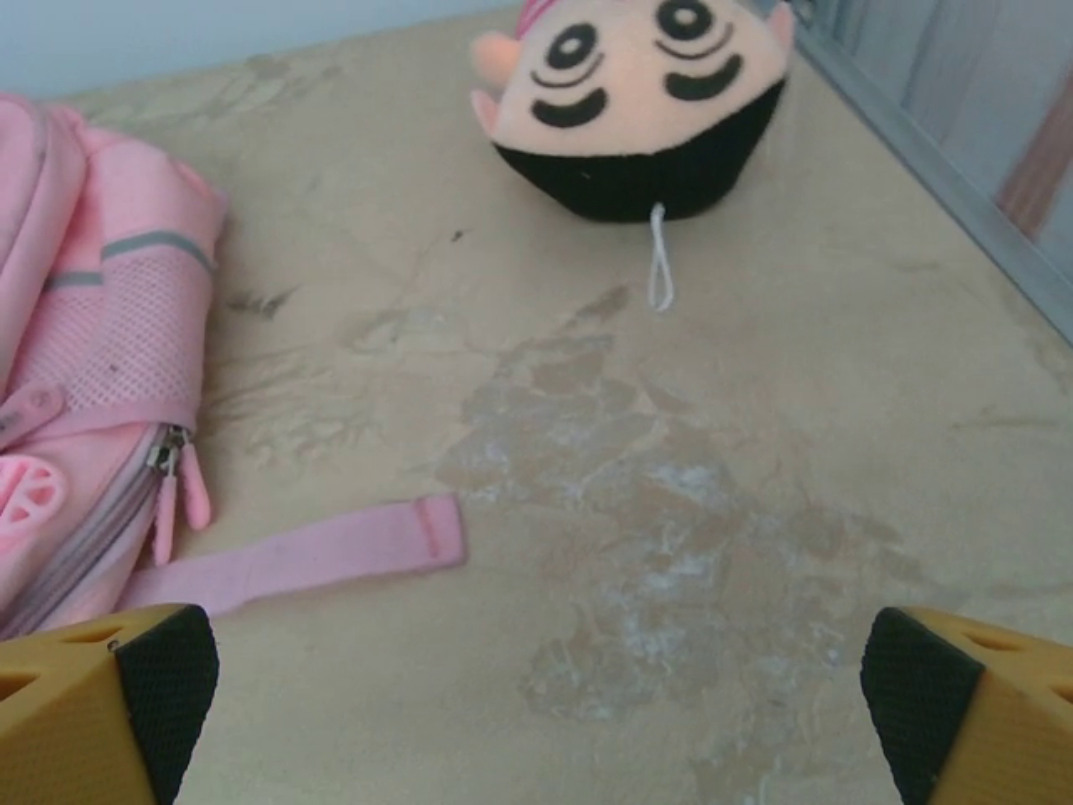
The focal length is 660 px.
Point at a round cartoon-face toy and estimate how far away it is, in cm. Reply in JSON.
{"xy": [647, 93], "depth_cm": 24.4}
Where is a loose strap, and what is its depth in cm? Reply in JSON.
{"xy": [319, 554], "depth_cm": 22.5}
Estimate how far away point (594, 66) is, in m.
0.256
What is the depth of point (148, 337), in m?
0.241
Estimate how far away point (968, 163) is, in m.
0.323
